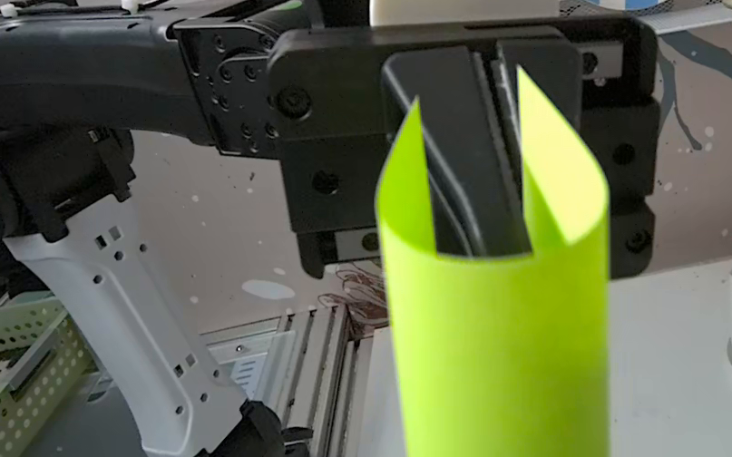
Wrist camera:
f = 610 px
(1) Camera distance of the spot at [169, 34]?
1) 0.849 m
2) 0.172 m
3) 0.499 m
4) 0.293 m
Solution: 4
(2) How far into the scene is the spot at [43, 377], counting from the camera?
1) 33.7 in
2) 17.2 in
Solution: 1
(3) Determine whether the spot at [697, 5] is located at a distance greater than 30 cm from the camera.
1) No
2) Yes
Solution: 2
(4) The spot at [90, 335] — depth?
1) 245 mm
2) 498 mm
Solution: 2
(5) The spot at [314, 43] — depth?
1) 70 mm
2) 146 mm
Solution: 2
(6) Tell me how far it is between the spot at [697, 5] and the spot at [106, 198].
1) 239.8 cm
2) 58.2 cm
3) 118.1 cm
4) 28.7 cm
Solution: 2
